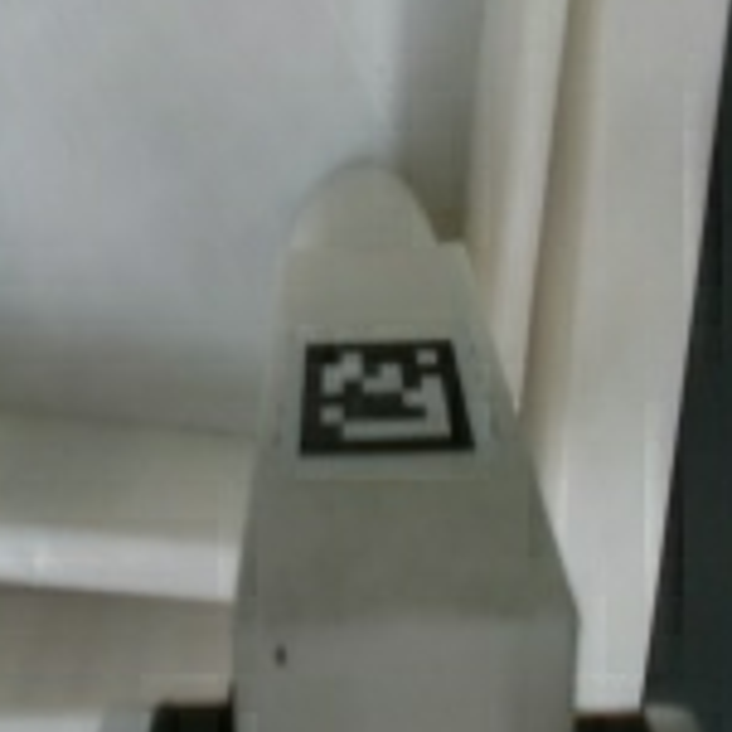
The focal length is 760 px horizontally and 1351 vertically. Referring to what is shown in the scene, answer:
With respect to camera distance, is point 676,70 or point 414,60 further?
point 414,60

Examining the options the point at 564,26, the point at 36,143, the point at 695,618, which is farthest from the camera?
the point at 695,618

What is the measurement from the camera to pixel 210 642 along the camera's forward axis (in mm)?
155

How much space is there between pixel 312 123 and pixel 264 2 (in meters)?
0.016

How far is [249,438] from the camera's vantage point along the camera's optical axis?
0.528 feet

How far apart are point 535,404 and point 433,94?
0.129ft

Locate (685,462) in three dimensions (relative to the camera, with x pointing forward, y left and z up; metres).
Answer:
(0.174, -0.072, -0.012)

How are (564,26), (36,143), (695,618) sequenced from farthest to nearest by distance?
(695,618), (36,143), (564,26)

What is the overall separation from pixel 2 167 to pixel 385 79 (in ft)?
0.242

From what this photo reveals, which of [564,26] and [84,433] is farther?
[84,433]

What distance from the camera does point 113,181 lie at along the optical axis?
0.147 metres

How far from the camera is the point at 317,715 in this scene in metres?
0.067

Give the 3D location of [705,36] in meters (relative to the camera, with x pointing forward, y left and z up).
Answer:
(0.124, -0.054, 0.030)

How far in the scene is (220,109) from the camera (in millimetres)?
146

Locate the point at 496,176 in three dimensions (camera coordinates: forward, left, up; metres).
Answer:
(0.133, -0.023, 0.018)

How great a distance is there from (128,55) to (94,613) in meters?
0.065

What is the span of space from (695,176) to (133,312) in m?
0.105

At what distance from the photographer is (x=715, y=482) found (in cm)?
17.6

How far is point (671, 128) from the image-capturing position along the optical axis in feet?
0.417

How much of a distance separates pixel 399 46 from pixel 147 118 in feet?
0.160

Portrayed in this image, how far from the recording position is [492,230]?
13.6 cm

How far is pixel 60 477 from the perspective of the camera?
14.6cm

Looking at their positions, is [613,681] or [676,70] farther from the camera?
[613,681]
